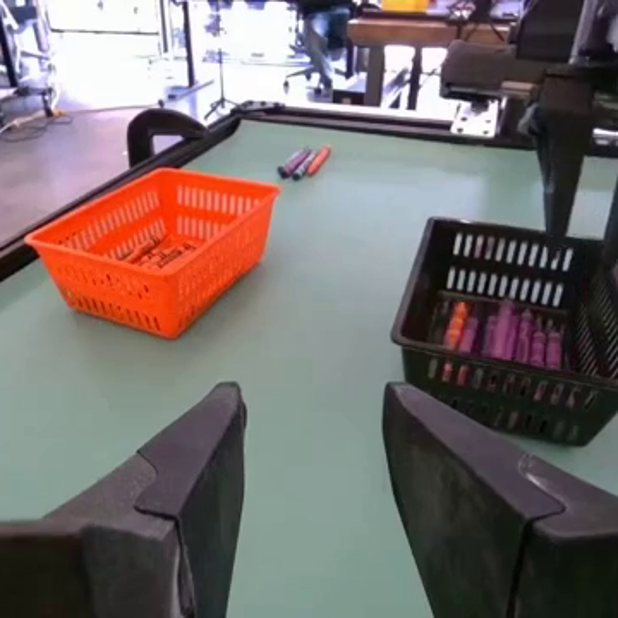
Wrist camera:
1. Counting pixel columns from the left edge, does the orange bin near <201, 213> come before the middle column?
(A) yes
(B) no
(A)
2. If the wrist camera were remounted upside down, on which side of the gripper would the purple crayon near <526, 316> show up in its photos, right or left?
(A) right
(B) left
(B)
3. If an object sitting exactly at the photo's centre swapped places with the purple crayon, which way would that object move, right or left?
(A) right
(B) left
(A)
